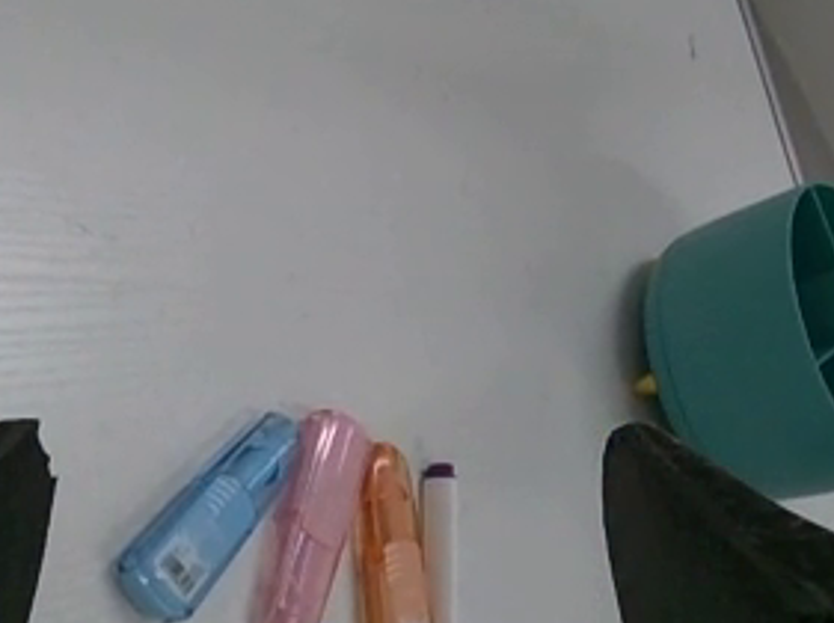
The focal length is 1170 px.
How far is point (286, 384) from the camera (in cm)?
41.2
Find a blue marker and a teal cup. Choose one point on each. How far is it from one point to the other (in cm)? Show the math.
Blue marker: at (185, 550), depth ≈ 34.7 cm
Teal cup: at (790, 372), depth ≈ 51.0 cm
Gap in the image plane ≈ 24.5 cm
Depth gap = 51.0 - 34.7 = 16.3 cm
Distance = √(gap in the image plane² + depth gap²) = √(24.5² + 16.3²) = 29.4 cm
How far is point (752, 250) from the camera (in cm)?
53.4
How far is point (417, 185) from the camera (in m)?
0.498
